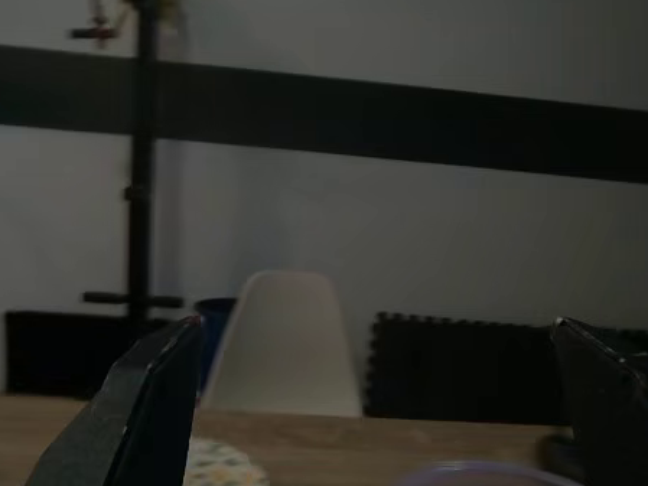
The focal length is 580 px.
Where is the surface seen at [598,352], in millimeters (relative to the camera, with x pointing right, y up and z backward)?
(43, -17, -86)

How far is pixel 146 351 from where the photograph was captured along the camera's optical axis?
84 mm

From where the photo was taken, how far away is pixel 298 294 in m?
0.88

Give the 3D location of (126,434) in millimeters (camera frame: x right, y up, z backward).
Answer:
(-24, -23, -67)

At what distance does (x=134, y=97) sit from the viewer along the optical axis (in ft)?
2.92

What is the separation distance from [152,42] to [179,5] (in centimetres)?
8.0

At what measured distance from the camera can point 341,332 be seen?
0.89 meters

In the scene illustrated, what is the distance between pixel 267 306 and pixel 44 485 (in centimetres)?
80.1

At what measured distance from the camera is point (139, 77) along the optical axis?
0.89 meters

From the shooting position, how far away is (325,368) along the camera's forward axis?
87.6cm

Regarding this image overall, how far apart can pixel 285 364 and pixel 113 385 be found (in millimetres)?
799

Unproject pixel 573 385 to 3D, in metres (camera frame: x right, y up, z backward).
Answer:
(0.042, -0.024, -0.093)

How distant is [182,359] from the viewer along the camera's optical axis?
0.09 m

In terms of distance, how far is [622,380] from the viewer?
79mm

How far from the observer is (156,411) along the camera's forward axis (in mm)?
75
